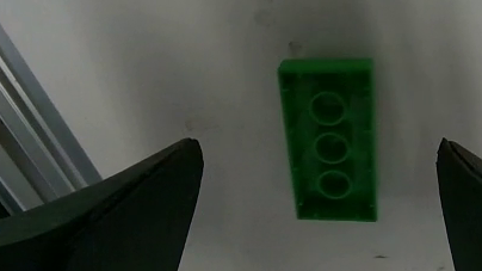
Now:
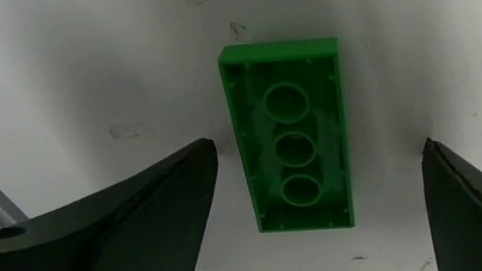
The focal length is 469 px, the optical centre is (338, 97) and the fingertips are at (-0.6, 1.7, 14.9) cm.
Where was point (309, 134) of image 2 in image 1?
[344, 136]
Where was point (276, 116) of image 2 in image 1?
[318, 119]
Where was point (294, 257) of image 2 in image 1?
[323, 248]
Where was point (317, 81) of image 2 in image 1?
[354, 92]
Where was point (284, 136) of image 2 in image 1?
[324, 136]
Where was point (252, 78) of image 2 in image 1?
[302, 86]
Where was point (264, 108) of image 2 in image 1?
[309, 111]
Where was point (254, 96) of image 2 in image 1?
[303, 101]
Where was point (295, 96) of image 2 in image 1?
[335, 103]
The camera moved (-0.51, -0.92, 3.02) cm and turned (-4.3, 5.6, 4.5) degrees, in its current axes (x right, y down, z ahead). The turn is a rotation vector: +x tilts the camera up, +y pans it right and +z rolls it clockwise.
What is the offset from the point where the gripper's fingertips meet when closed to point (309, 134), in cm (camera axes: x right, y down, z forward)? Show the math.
Same point in image 1: (344, 136)
Lens distortion: small
Corrected for the turn = (344, 136) rotated by (4.3, -5.6, -4.5) degrees = (300, 102)
Parallax in y = 102 - 134 = -32 px
Pixels from centre = 102 - 97 = 5 px
Depth = (focal length * move down - pixels from centre * move ahead) / parallax = (469 * (-0.92) - 5 * 3.02) / (-32) = (-431.48 - 15.1) / (-32) = -446.58 / (-32) = 14.0 cm
Right of the camera = (x - centre x) * depth / focal length = (309 - 338) * 14.0 / 469 = -0.9 cm
Down from the camera = (y - centre y) * depth / focal length = (134 - 97) * 14.0 / 469 = 1.1 cm
From the fingertips = (right, down, depth) - fingertips = (-0.9, 1.1, 14.0) - (-0.6, 1.7, 14.9) = (-0.3, -0.6, -0.9) cm
Between the fingers? maybe
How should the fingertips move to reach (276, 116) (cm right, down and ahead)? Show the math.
Same point in image 1: (318, 119)
Lens distortion: small
Corrected for the turn = (318, 119) rotated by (4.3, -5.6, -4.5) degrees = (272, 87)
Parallax in y = 87 - 116 = -29 px
Pixels from centre = 87 - 97 = -10 px
Depth = (focal length * move down - pixels from centre * move ahead) / parallax = (469 * (-0.92) - (-10) * 3.02) / (-29) = (-431.48 - (-30.2)) / (-29) = -401.28 / (-29) = 13.8 cm
Right of the camera = (x - centre x) * depth / focal length = (276 - 338) * 13.8 / 469 = -1.8 cm
Down from the camera = (y - centre y) * depth / focal length = (116 - 97) * 13.8 / 469 = 0.6 cm
From the fingertips = (right, down, depth) - fingertips = (-1.8, 0.6, 13.8) - (-0.6, 1.7, 14.9) = (-1.2, -1.1, -1.1) cm
Between the fingers? maybe
